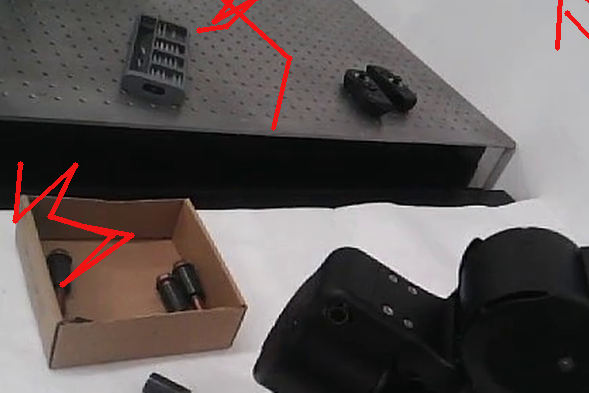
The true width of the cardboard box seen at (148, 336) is 15.7 cm.
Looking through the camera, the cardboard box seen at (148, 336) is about 53.2 cm away.
